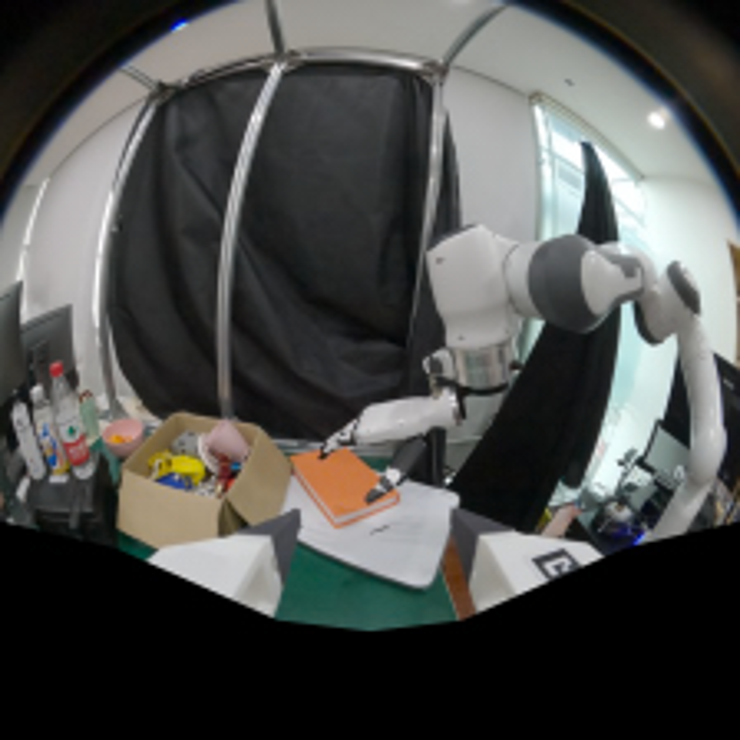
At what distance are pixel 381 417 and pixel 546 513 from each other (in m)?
1.56

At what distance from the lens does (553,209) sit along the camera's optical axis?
1045 mm

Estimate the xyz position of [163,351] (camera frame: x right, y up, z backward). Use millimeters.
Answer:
(-621, 61, -705)

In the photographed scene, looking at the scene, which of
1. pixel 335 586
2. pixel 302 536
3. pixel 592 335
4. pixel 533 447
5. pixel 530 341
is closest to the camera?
pixel 335 586

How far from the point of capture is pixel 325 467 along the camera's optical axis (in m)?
0.64

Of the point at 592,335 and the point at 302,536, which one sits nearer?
the point at 302,536

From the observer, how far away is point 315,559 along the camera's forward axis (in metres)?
0.43

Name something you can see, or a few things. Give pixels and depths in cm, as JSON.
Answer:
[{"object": "cardboard box", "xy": [196, 497], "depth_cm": 38.5}, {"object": "orange book", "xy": [341, 483], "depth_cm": 59.3}, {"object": "worktop", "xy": [355, 599], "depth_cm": 35.8}]

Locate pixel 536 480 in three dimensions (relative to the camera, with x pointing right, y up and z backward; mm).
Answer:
(680, -444, -976)

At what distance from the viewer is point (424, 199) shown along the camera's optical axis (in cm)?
62.1

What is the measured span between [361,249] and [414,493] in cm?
60.8

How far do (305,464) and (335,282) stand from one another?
458mm

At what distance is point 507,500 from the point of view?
1.08m

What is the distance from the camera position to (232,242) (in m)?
0.58

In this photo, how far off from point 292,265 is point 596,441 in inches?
47.01

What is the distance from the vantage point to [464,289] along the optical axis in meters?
0.28

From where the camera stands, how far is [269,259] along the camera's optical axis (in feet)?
2.25

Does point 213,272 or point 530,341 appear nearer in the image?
point 213,272
